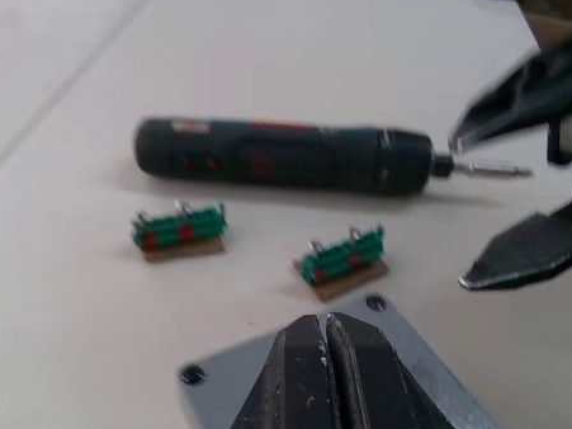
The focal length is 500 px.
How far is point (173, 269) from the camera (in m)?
0.25
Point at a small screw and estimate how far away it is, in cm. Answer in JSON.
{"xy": [192, 375], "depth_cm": 15.1}
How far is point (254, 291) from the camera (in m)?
0.25
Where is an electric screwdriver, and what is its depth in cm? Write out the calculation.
Position in the image: (360, 159)
Opposite edges: (331, 187), (334, 129)
Size in pixels = √((334 − 331)² + (187 − 129)²) = 58 px
Actual size ≈ 3.3 cm
Depth = focal length × actual size ÷ size in pixels = 500 × 3.3 ÷ 58 = 28.4 cm
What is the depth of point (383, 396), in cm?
6.7
